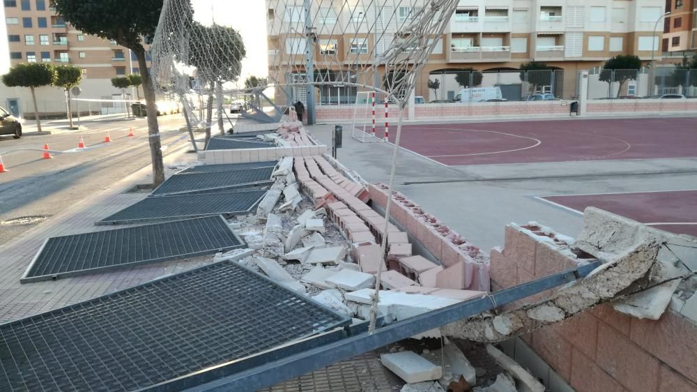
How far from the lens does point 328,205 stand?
7.45 meters

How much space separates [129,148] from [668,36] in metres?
73.3

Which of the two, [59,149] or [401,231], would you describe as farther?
[59,149]

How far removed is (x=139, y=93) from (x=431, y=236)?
208 feet

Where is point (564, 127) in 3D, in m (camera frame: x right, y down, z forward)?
(9.59, -3.04, 24.27)

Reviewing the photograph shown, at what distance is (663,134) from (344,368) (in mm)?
19995

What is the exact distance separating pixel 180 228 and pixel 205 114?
42.6ft

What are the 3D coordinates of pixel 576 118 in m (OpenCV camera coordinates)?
(12.82, -4.37, 30.77)

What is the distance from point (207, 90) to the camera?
30.1 feet

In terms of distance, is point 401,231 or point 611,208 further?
point 611,208

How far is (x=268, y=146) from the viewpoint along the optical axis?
568 inches

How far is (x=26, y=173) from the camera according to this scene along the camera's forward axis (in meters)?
15.5

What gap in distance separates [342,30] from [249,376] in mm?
3116

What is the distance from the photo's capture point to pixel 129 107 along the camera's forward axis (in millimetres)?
53812

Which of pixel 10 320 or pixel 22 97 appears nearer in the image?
pixel 10 320

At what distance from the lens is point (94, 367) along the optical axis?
353cm

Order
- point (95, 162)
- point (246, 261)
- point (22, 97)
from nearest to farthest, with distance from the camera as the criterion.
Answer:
point (246, 261) < point (95, 162) < point (22, 97)

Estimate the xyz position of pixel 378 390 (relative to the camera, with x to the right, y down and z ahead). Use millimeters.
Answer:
(192, 1256, 3543)

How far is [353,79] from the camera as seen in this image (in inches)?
189

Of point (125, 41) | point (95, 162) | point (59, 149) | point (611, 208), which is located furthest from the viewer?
point (59, 149)

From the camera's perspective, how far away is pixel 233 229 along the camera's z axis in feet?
23.4

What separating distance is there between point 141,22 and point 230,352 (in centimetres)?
834

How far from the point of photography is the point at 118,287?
5.32 m
